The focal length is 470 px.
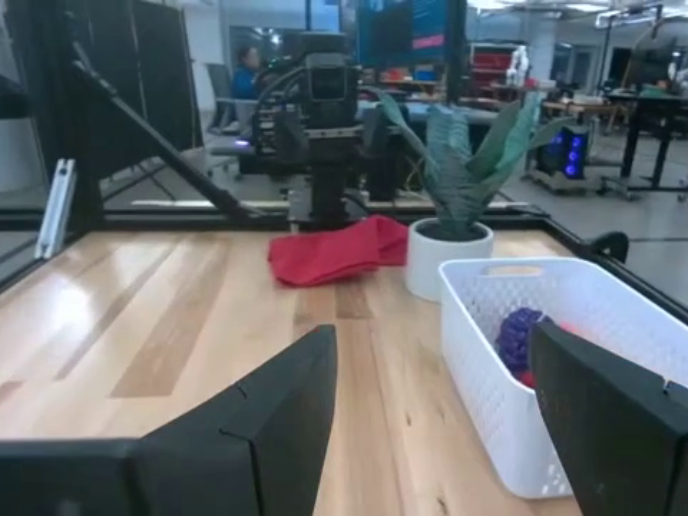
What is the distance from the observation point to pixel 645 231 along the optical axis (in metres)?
3.45

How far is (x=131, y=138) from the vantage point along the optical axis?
0.74 meters

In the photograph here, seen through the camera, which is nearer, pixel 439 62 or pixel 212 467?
pixel 212 467

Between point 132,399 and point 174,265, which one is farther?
point 174,265

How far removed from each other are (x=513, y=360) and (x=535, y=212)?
50.6cm

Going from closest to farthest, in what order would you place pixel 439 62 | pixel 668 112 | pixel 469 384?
pixel 469 384
pixel 439 62
pixel 668 112

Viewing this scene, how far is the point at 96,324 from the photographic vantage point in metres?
0.48

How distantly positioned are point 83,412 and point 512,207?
0.72 meters

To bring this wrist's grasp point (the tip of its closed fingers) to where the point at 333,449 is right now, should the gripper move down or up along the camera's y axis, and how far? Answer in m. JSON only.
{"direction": "down", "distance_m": 0.113}

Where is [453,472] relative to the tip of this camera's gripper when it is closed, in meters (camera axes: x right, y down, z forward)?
(0.051, 0.122, 0.192)

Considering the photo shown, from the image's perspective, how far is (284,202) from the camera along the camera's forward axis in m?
0.86

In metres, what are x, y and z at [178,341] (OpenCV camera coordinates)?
(-0.154, 0.079, 0.451)

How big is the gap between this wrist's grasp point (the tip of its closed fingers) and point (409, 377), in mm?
301

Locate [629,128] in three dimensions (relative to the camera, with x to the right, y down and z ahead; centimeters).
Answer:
(291.1, -132.5, 445.2)

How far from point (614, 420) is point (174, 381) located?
0.38 metres

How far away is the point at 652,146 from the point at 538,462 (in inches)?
225.68

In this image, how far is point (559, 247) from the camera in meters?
0.70

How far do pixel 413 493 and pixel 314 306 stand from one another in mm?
261

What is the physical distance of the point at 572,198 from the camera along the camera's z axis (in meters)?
4.31

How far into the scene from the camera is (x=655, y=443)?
0.192 ft

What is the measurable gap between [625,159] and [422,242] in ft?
16.65

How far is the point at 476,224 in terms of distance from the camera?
52.5 centimetres

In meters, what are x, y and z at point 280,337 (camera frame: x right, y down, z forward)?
(-0.060, 0.077, 0.457)

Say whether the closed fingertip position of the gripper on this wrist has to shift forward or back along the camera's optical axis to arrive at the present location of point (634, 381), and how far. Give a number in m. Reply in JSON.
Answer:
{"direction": "back", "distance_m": 0.038}

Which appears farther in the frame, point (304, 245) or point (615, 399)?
point (304, 245)

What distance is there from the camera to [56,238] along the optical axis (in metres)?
0.66

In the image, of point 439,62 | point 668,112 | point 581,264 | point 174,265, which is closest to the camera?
point 581,264
